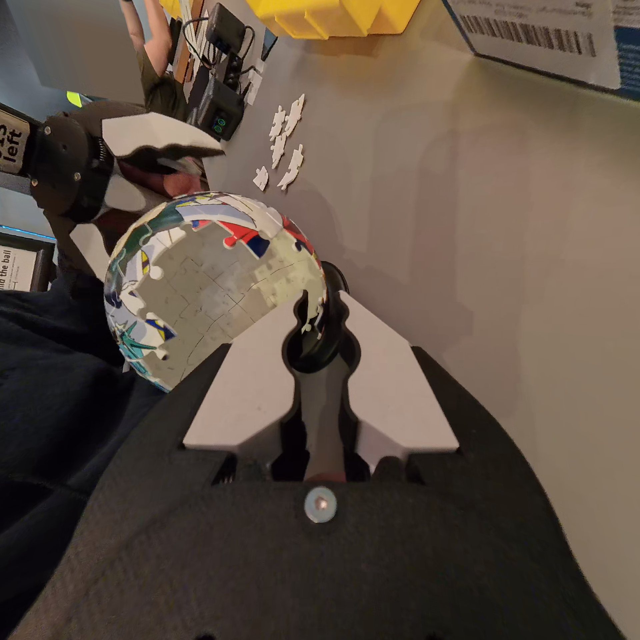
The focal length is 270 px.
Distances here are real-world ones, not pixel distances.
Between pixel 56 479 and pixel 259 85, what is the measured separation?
54.1cm

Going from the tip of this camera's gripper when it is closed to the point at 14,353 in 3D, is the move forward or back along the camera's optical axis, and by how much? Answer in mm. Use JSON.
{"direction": "forward", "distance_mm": 102}

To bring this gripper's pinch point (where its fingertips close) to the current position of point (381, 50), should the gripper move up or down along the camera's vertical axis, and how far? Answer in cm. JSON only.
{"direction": "up", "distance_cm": 18.9}

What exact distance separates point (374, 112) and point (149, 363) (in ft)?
0.735

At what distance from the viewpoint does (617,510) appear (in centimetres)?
8.4

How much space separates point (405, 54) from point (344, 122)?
58 millimetres

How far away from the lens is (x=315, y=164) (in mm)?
250

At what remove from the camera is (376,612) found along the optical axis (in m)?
0.038

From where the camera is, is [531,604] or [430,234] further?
[430,234]

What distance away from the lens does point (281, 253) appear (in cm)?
13.4

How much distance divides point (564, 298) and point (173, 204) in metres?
0.176

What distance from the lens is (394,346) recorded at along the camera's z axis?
9.5cm

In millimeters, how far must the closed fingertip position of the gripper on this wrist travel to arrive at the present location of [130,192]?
186

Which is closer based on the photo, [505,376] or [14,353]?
[505,376]

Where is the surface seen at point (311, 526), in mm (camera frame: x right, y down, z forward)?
(-1, 36, 47)

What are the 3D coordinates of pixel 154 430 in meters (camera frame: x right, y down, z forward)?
(-0.041, 0.027, 0.066)

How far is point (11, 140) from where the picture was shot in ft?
0.616

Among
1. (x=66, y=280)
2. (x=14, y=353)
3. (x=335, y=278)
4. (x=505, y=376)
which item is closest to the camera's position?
(x=505, y=376)

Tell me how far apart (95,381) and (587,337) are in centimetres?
36.9

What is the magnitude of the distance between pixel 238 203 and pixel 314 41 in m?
0.284

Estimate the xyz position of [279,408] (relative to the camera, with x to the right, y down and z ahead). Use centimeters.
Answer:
(-1.1, 2.4, 7.2)

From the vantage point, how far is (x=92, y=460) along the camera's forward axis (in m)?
0.232

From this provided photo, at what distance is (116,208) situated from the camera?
0.721 feet

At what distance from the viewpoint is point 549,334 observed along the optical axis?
10.3 centimetres

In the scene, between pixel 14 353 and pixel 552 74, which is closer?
pixel 552 74

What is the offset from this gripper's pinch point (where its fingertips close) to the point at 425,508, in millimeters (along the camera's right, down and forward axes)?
(19, 49, -103)

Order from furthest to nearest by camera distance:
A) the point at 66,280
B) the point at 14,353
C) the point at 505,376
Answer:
the point at 66,280 > the point at 14,353 > the point at 505,376
